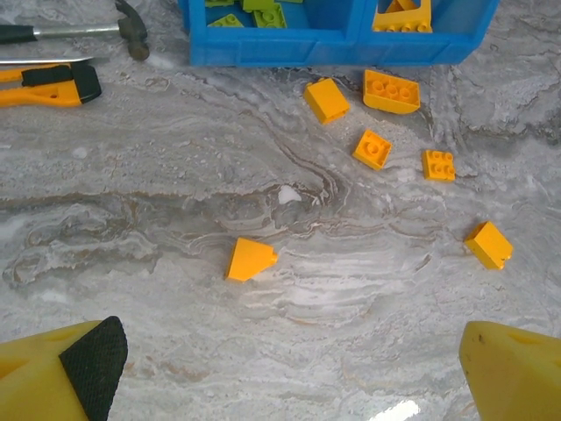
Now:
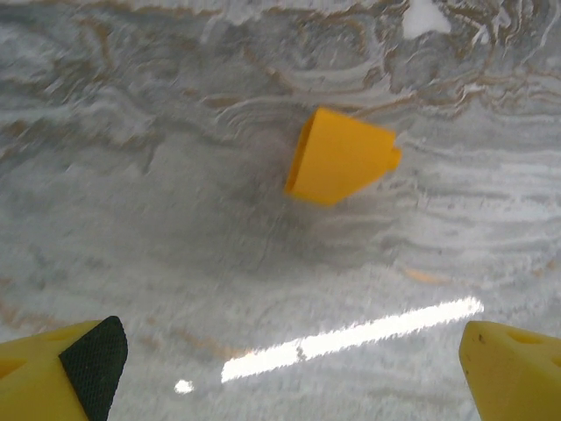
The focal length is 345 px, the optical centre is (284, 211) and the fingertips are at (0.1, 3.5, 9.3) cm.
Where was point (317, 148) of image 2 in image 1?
[239, 254]
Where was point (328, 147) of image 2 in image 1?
[244, 254]
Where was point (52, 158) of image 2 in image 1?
[101, 267]
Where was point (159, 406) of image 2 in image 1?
[152, 416]
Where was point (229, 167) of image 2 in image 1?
[195, 268]
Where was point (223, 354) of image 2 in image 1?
[192, 377]
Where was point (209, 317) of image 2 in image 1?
[183, 353]
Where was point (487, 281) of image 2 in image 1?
[337, 322]
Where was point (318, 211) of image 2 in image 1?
[243, 289]
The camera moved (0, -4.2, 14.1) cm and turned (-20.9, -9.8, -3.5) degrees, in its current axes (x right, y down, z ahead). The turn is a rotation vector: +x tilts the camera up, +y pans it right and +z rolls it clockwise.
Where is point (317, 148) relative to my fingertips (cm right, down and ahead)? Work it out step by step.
Same point in image 1: (239, 254)
Lens distortion: small, but the shift is too small to rely on once the turn is undone
Depth by eye ≈ 11.5 cm
Right of the camera = (x - centre x) × depth / focal length = (317 - 284) × 11.5 / 345 = 1.1 cm
Down from the camera = (y - centre y) × depth / focal length = (148 - 211) × 11.5 / 345 = -2.1 cm
Offset = (right, down, depth) - fingertips = (1.1, -2.1, 11.5) - (0.1, 3.5, 9.3) = (1.0, -5.6, 2.2) cm
Would closing now pinch that exact spot? no
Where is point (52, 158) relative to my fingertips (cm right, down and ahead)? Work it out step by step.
Same point in image 1: (101, 267)
Lens distortion: small
Without the rotation = (101, 267) rotated by (20.9, 9.8, 3.5) degrees = (170, 131)
Disparity in x = 170 - 52 = 118 px
Pixels from centre = 170 - 284 = -114 px
Depth = (focal length × move right - pixels from centre × move ahead) / disparity = (345 × 0 - (-114) × 14.1) / 118 = (0 - (-1607.4)) / 118 = 1607.4 / 118 = 13.6 cm
Right of the camera ≈ -9.3 cm
Down from the camera ≈ -2.1 cm
Offset = (right, down, depth) - fingertips = (-9.3, -2.1, 13.6) - (0.1, 3.5, 9.3) = (-9.4, -5.6, 4.3) cm
Would closing now pinch that exact spot? no
